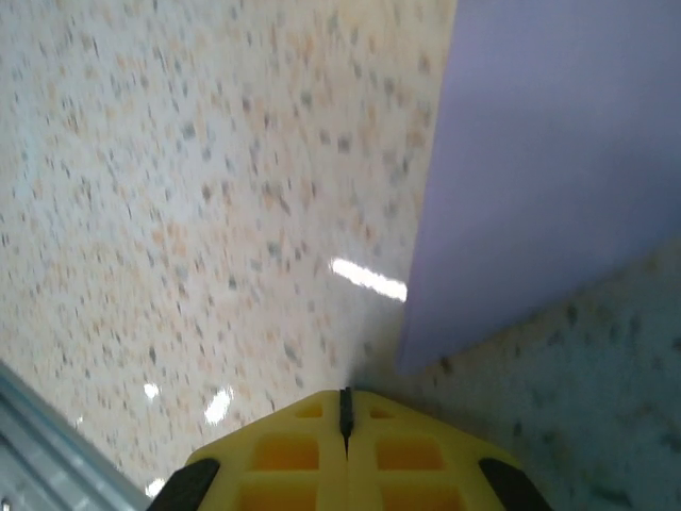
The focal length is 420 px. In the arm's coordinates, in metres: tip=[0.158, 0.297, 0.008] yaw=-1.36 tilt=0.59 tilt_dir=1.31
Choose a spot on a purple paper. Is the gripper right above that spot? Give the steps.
Purple paper: pixel (554, 185)
Spot straight below the gripper: (353, 409)
Error right in the image ≈ 0.037 m
Error up in the image ≈ 0.050 m
Image right, in the arm's axes = (cos(yaw), sin(yaw)) = (cos(-1.36), sin(-1.36)) = (0.209, -0.978)
Image up, in the arm's axes = (-sin(yaw), cos(yaw)) = (0.978, 0.209)
Move = error right · image right + error up · image up = 0.037 · (0.209, -0.978) + 0.050 · (0.978, 0.209) = (0.057, -0.026) m
New position = tip + move = (0.158, 0.297) + (0.057, -0.026) = (0.215, 0.271) m
Length of the move = √(0.057² + (-0.026)²) = 0.063 m
Lined up (within 0.02 m)? 0.063 ≥ 0.02, so no
